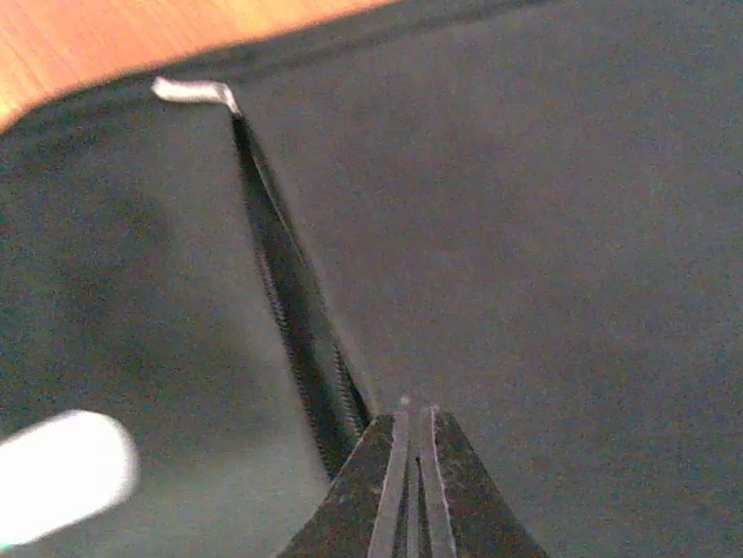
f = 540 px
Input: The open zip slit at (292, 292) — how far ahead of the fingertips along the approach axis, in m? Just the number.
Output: 0.145
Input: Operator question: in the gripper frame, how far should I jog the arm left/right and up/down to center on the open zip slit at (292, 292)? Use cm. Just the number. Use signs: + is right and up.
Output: [-5.7, -5.5]
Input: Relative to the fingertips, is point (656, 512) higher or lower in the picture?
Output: lower
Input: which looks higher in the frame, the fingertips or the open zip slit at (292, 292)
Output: the open zip slit at (292, 292)
